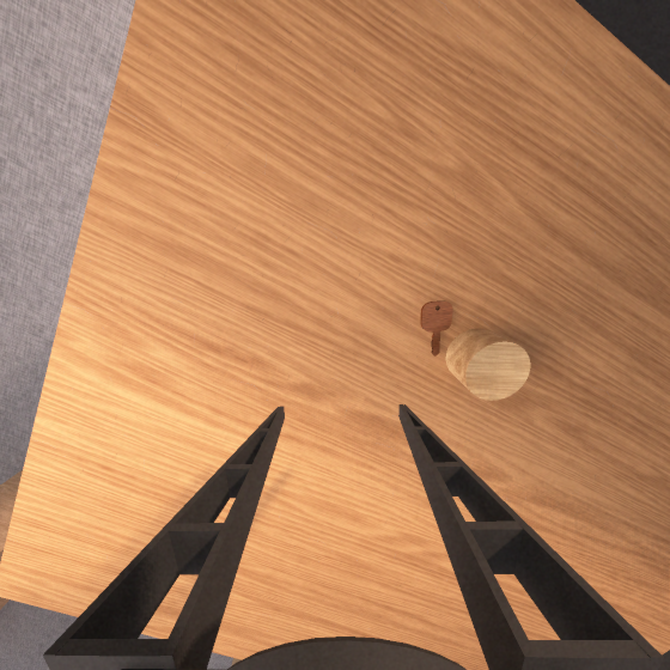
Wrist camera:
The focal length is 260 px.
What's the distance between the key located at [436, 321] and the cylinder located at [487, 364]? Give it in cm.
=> 5.1
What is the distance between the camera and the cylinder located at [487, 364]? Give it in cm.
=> 19.8
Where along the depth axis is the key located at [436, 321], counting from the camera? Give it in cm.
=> 22.1
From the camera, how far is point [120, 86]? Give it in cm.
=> 17.1
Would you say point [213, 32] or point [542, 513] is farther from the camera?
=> point [542, 513]
